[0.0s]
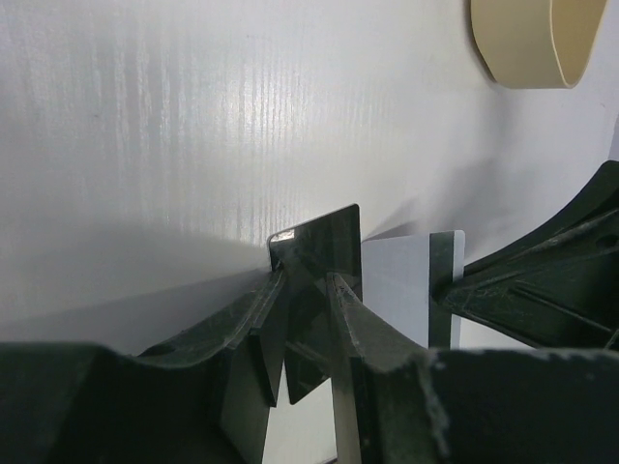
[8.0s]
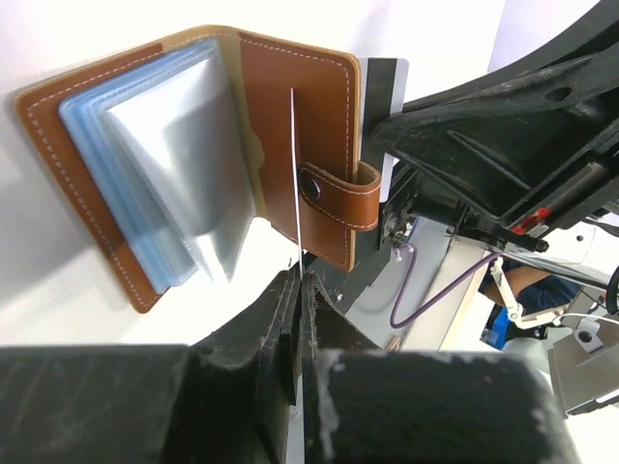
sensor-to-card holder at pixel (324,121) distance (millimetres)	142
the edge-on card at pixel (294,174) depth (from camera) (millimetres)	160
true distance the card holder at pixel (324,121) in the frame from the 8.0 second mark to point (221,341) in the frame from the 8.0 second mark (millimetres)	93
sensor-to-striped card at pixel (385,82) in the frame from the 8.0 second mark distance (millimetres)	177
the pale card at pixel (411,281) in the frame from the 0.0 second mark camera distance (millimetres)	196
